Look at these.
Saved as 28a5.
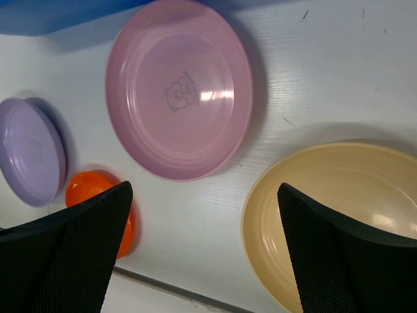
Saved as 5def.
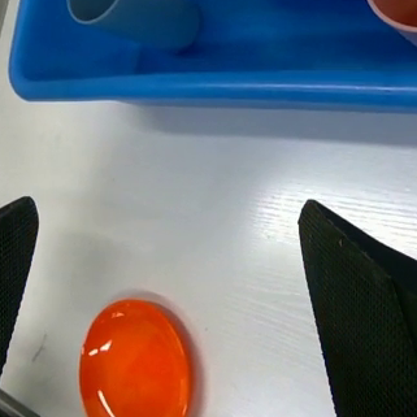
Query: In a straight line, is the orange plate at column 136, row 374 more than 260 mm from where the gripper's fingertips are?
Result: yes
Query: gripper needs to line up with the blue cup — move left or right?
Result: left
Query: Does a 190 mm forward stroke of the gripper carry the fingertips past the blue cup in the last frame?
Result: no
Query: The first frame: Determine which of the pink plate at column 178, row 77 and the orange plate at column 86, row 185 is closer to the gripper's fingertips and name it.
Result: the pink plate
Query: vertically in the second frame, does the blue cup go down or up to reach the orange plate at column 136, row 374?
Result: down
